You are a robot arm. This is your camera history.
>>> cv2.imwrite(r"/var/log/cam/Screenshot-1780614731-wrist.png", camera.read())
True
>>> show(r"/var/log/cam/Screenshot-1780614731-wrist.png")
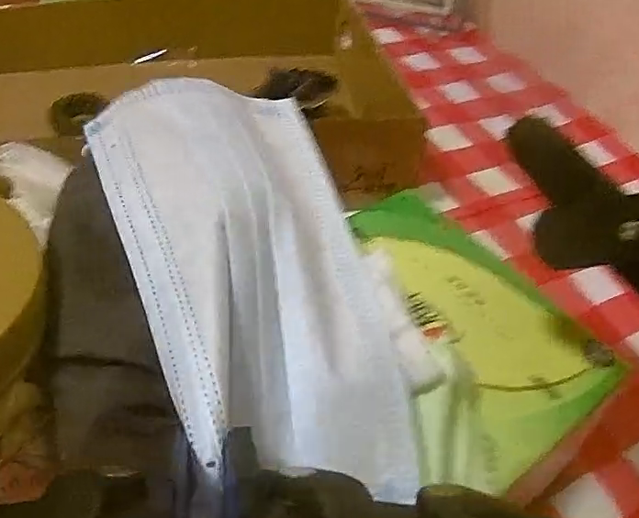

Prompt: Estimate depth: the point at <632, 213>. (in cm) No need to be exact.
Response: The depth is 17 cm.

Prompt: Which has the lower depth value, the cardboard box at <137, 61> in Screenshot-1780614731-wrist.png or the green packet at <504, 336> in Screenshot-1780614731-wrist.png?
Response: The green packet.

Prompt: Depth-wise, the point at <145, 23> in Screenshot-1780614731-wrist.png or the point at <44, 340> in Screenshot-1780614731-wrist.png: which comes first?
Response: The point at <44, 340> in Screenshot-1780614731-wrist.png.

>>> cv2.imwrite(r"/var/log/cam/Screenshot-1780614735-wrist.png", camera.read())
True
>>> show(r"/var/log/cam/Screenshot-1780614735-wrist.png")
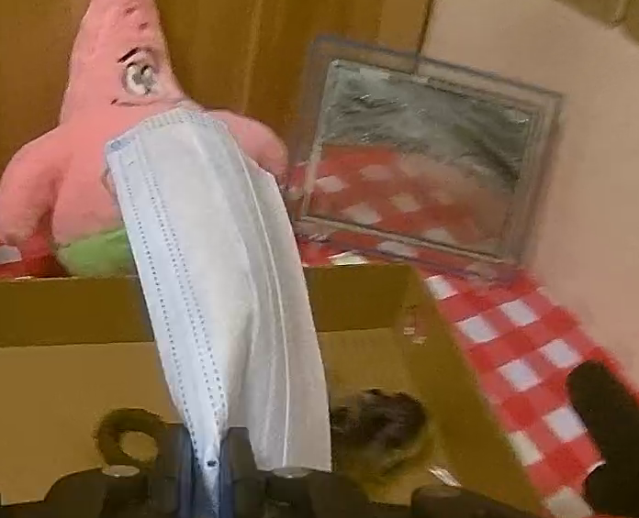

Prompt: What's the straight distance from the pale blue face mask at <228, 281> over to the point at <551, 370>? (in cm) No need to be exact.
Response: roughly 45 cm

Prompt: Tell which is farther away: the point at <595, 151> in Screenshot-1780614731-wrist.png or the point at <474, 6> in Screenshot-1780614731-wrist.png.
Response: the point at <474, 6> in Screenshot-1780614731-wrist.png

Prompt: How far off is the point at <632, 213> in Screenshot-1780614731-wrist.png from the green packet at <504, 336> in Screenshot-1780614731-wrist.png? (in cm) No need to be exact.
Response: About 8 cm.

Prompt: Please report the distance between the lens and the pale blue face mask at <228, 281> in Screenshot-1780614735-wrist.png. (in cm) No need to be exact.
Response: Looks like 15 cm.

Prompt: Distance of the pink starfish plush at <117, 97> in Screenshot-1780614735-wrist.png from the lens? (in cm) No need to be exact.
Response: Roughly 46 cm from the viewpoint.

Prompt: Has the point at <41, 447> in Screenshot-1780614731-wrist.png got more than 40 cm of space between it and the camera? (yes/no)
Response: No

